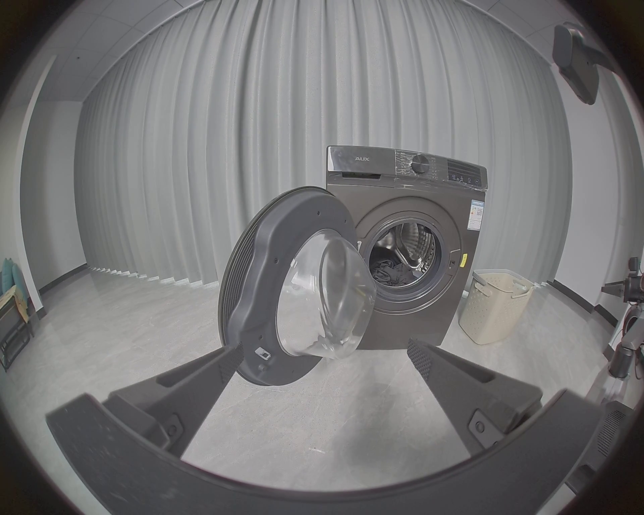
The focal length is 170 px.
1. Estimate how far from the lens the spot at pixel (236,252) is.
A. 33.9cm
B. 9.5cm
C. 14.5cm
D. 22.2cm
D
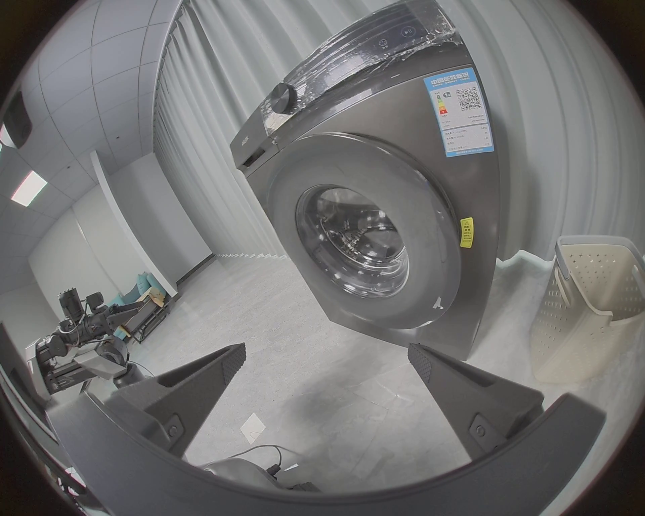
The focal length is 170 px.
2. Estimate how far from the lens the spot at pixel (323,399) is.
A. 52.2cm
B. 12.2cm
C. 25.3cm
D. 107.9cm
A
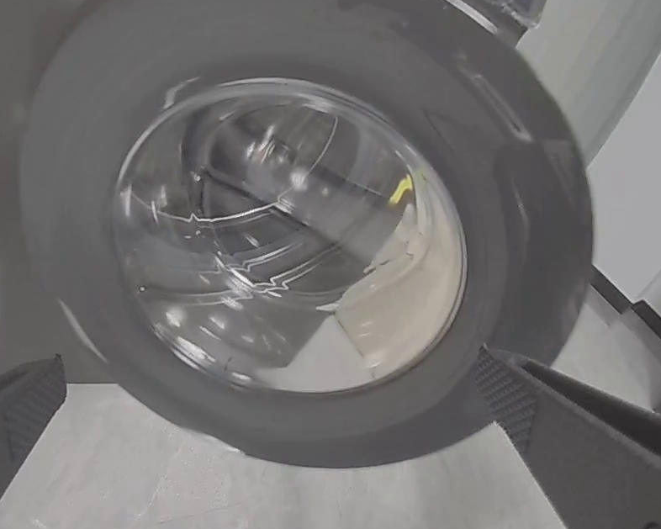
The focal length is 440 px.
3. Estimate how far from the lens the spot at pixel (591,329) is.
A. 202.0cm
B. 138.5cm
A
